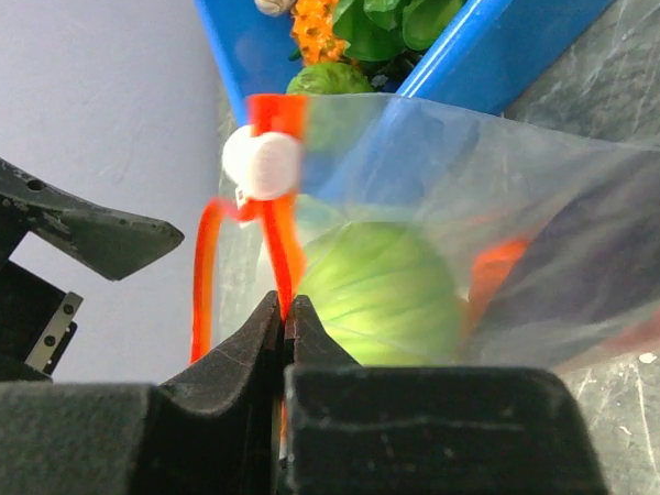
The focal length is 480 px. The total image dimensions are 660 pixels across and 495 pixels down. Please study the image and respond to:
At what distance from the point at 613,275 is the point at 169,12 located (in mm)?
759

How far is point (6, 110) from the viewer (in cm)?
60.6

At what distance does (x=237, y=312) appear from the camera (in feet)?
2.292

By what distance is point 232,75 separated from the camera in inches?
17.87

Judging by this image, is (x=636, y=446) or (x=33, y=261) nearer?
(x=636, y=446)

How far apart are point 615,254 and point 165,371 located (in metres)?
0.623

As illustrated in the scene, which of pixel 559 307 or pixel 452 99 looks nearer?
pixel 559 307

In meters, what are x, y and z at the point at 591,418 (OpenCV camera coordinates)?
(0.166, 0.109, 0.309)

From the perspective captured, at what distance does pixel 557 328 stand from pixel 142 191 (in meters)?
0.611

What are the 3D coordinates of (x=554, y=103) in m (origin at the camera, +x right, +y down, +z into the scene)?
(0.154, -0.098, 0.333)

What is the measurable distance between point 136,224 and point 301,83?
188mm

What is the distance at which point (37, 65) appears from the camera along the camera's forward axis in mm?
635

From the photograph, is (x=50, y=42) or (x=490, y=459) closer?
(x=490, y=459)

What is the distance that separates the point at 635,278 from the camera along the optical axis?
0.269 meters

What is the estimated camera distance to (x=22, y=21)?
24.72 inches

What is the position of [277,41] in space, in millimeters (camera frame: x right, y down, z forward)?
(-58, -225, 517)

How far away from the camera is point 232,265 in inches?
28.21

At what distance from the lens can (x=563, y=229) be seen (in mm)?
266

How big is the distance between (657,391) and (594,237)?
98 millimetres

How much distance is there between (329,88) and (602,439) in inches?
11.68

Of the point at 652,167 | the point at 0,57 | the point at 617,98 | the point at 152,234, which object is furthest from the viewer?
the point at 0,57

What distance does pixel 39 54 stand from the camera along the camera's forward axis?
637 millimetres

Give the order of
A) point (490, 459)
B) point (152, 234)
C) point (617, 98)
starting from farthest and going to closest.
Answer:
point (617, 98) → point (152, 234) → point (490, 459)
